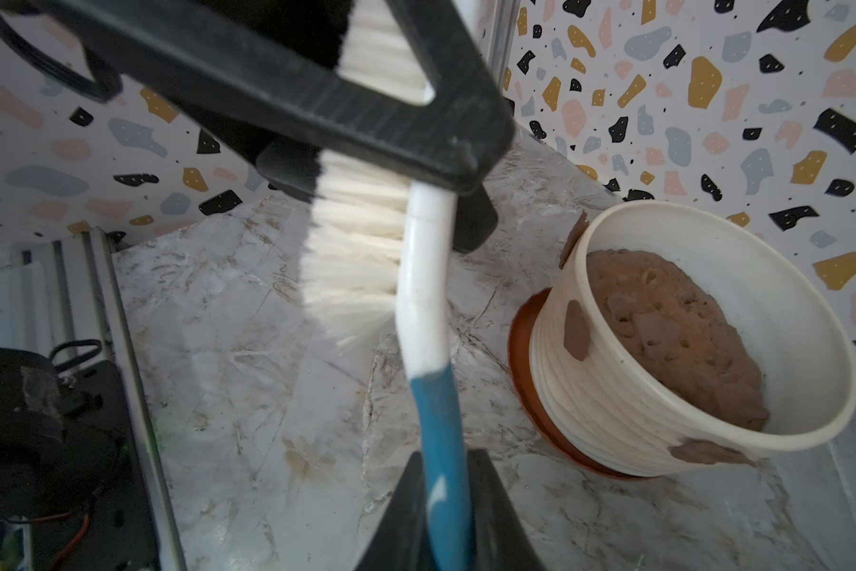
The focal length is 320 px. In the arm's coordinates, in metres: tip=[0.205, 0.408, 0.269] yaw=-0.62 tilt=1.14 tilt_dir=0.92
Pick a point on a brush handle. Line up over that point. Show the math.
Brush handle: pixel (448, 506)
Where the gripper would land: (451, 466)
Gap right in the image ≈ -0.003 m
Gap up in the image ≈ -0.012 m
Image right, in the arm's axes = (cos(yaw), sin(yaw)) = (cos(-0.62), sin(-0.62)) = (0.814, -0.581)
Image up, in the arm's axes = (-sin(yaw), cos(yaw)) = (0.581, 0.814)
Move = gap right * image right + gap up * image up = -0.003 * (0.814, -0.581) + (-0.012) * (0.581, 0.814) = (-0.009, -0.008) m
New position = tip + move = (0.205, 0.408) + (-0.009, -0.008) = (0.196, 0.400) m
Length of the move = sqrt((-0.009)^2 + (-0.008)^2) = 0.012 m
Lined up before the move (within 0.02 m)? 0.012 < 0.02, so yes
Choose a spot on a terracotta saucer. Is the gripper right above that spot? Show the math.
Terracotta saucer: pixel (521, 328)
Where the gripper would land: (451, 466)
Gap right in the image ≈ 0.100 m
Gap up in the image ≈ 0.190 m
Image right, in the arm's axes = (cos(yaw), sin(yaw)) = (cos(-0.62), sin(-0.62)) = (0.814, -0.581)
Image up, in the arm's axes = (-sin(yaw), cos(yaw)) = (0.581, 0.814)
Move = gap right * image right + gap up * image up = 0.100 * (0.814, -0.581) + 0.190 * (0.581, 0.814) = (0.192, 0.097) m
New position = tip + move = (0.205, 0.408) + (0.192, 0.097) = (0.397, 0.505) m
Length of the move = sqrt(0.192^2 + 0.097^2) = 0.215 m
Lined up (within 0.02 m)? 0.215 >= 0.02, so no
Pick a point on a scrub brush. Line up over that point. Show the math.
Scrub brush: pixel (375, 256)
Where the gripper would land: (451, 466)
Gap right in the image ≈ -0.020 m
Gap up in the image ≈ 0.026 m
Image right, in the arm's axes = (cos(yaw), sin(yaw)) = (cos(-0.62), sin(-0.62)) = (0.814, -0.581)
Image up, in the arm's axes = (-sin(yaw), cos(yaw)) = (0.581, 0.814)
Move = gap right * image right + gap up * image up = -0.020 * (0.814, -0.581) + 0.026 * (0.581, 0.814) = (-0.001, 0.033) m
New position = tip + move = (0.205, 0.408) + (-0.001, 0.033) = (0.204, 0.441) m
Length of the move = sqrt((-0.001)^2 + 0.033^2) = 0.033 m
Lined up before the move (within 0.02 m)? 0.033 >= 0.02, so no
